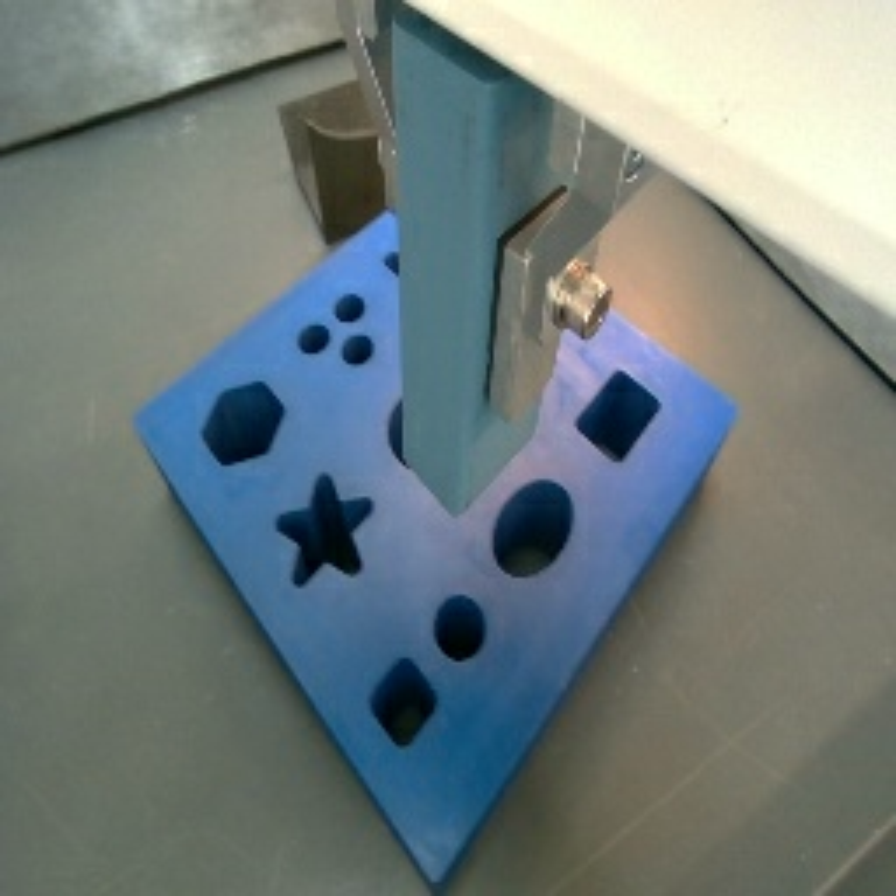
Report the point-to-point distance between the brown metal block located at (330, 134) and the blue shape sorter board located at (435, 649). 284 millimeters
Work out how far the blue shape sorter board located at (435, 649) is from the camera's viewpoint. 231 millimeters
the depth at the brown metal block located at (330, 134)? 382 millimeters
